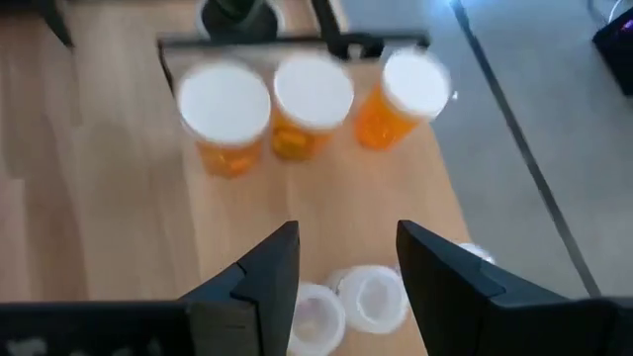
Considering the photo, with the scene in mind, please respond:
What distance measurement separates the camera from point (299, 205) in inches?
8.65

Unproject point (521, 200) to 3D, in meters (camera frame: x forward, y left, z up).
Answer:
(1.539, -0.964, -0.107)

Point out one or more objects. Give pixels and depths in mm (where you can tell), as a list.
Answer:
- clear bottles [367, 294]
- large orange bottles [311, 104]: 171 mm

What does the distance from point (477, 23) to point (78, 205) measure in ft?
7.027

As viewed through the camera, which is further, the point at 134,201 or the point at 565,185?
the point at 565,185

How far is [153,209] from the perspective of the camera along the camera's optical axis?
0.331 meters

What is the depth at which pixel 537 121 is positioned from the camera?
1.733 metres

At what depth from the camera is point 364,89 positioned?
10.29 inches

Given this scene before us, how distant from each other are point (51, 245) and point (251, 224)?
0.230 m

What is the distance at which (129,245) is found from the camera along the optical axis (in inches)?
12.40

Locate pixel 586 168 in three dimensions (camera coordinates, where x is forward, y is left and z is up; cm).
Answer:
(171.5, -142.6, 5.2)

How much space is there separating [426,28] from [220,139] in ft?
6.209

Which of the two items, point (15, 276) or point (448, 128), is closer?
point (15, 276)

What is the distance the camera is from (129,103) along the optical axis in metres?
0.358

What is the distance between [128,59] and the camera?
37.3cm

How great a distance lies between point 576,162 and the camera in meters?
1.708

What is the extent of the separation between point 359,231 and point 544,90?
209.9 centimetres

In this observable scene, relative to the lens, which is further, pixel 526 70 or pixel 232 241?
pixel 526 70
